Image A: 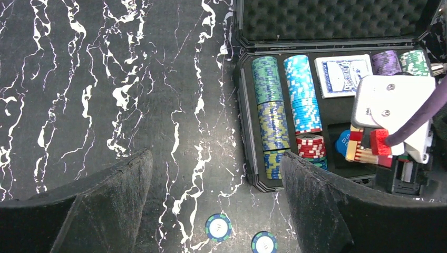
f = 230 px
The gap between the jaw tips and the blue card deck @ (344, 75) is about 29.8cm.
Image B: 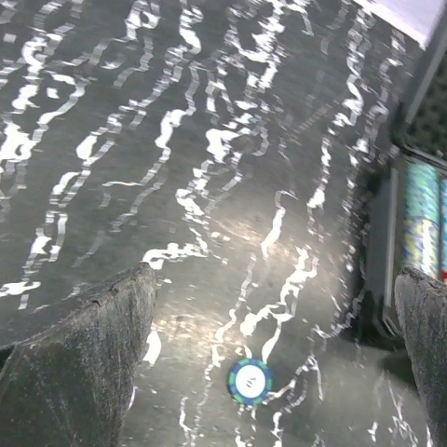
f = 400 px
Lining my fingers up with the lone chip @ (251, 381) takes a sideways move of 2.4cm left.
